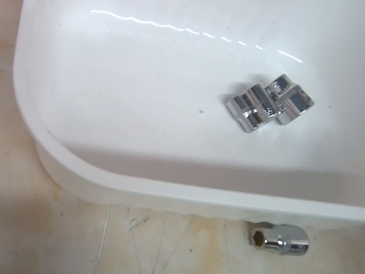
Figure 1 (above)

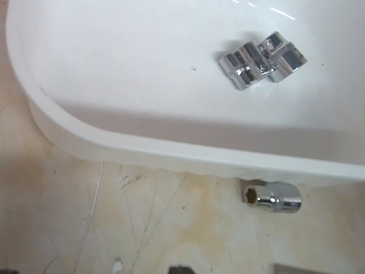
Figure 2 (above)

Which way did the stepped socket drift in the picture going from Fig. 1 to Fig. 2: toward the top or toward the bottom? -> toward the top
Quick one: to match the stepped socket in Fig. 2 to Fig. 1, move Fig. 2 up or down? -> down
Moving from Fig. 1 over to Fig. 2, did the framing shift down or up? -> down
